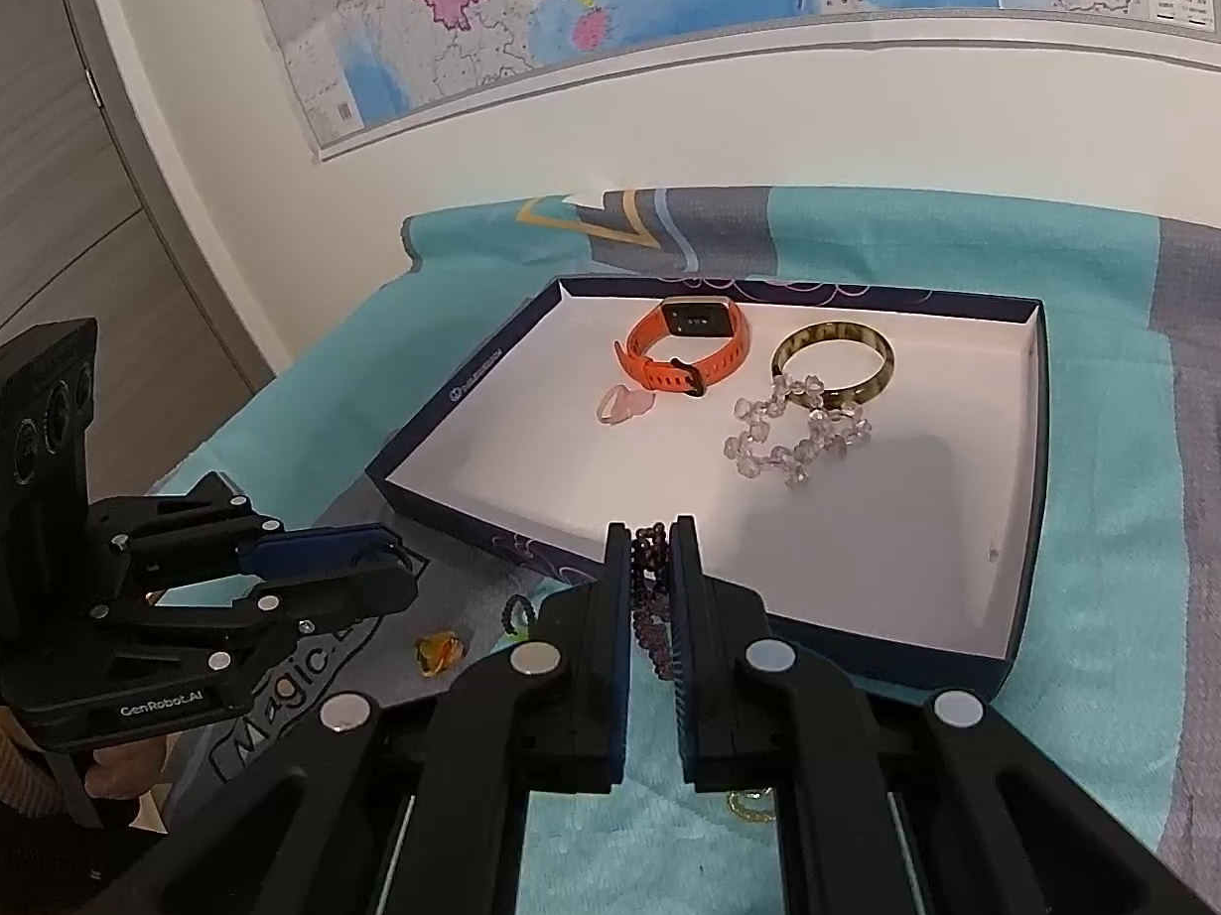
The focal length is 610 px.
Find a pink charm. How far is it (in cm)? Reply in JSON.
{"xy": [621, 400], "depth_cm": 31.6}
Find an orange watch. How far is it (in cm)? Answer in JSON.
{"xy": [688, 316], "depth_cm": 34.3}
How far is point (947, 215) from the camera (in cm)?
31.8
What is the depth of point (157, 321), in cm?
107.2
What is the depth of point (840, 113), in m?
0.334
